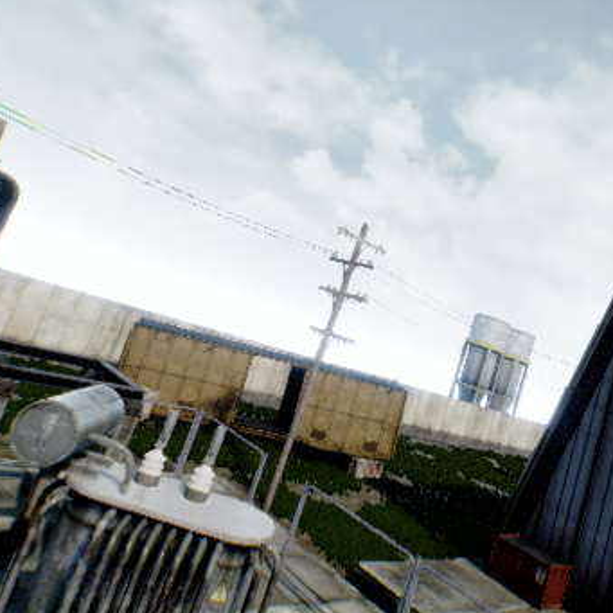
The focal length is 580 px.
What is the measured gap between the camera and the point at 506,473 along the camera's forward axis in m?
42.1

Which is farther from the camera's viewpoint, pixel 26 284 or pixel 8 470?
pixel 26 284

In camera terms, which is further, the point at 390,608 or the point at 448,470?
the point at 448,470

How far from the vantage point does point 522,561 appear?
17.1 m

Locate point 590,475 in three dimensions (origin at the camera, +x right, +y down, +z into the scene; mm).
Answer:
(8891, 5192, 17630)

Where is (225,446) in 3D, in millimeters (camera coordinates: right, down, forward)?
(-2862, 5207, 23868)

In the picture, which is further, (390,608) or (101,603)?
(390,608)

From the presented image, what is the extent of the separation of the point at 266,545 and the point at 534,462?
13025 millimetres

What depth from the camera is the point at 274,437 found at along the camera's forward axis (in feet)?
88.7

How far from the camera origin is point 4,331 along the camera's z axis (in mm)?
28251

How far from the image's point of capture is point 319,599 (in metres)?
14.4

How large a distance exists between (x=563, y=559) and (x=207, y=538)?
13.9 metres

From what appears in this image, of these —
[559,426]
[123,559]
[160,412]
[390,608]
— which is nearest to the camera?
[123,559]

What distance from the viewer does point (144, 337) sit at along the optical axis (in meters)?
25.9

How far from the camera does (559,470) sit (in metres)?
18.4

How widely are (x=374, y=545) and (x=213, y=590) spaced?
11.7m

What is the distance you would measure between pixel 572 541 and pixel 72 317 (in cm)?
2355

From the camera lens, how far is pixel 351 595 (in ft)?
49.4

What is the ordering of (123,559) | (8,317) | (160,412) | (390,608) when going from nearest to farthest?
(123,559)
(390,608)
(160,412)
(8,317)

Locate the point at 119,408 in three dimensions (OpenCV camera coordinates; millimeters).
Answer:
(-2738, 1473, 9604)

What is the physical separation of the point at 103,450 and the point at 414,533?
1392 cm

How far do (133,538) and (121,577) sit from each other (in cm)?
80

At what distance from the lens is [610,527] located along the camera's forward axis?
1688cm
